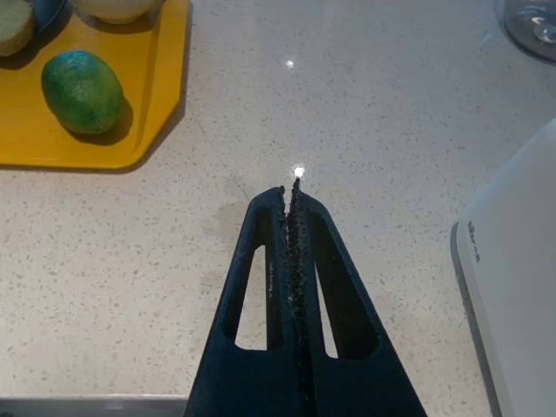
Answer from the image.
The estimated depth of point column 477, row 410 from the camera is 0.335 m.
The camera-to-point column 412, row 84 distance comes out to 0.501 m.
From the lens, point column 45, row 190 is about 0.389 m away.
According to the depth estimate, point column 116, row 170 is 0.407 m from the camera.
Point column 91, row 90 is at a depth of 0.386 m.
